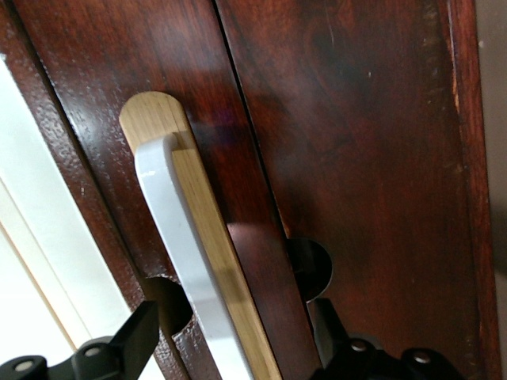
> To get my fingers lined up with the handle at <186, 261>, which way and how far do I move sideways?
left: 0.7 inches
